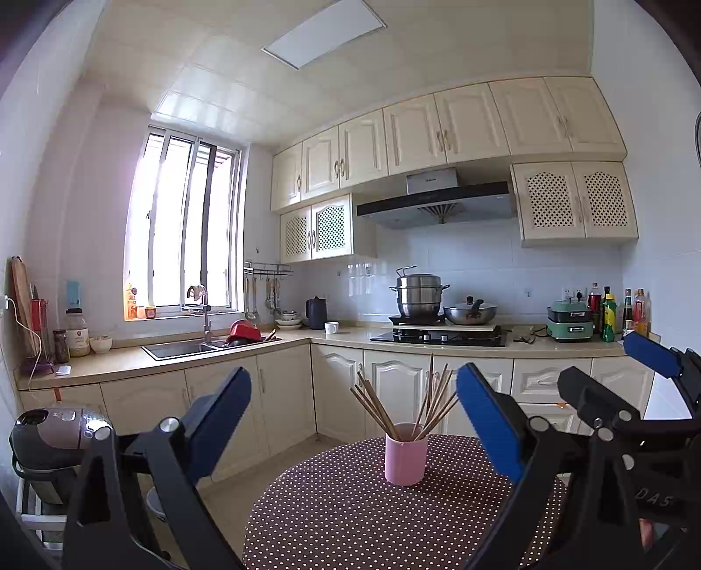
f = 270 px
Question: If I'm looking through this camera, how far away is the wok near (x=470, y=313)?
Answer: Around 130.6 cm.

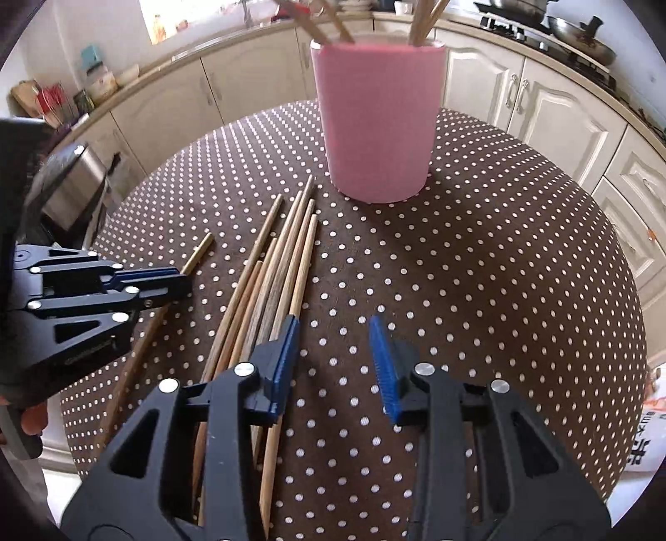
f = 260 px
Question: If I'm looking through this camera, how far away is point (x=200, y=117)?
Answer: Around 87.8 cm.

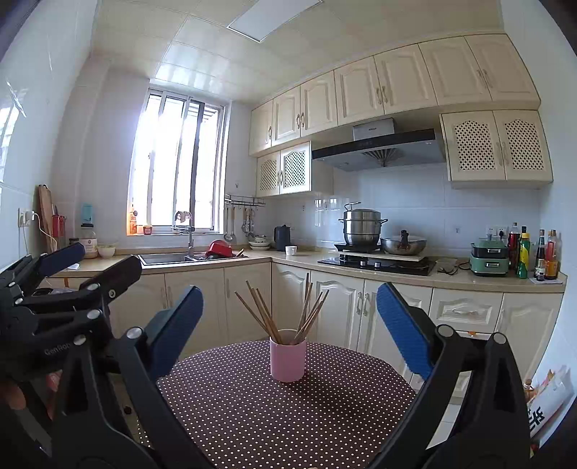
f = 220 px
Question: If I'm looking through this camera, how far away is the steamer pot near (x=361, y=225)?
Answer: Around 145.9 cm.

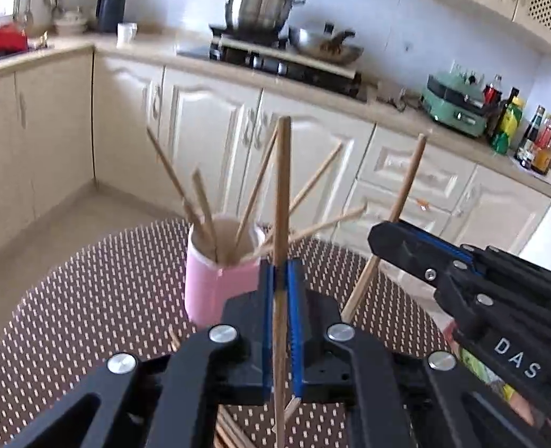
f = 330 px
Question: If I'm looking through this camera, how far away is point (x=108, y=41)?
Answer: Around 117.9 cm.

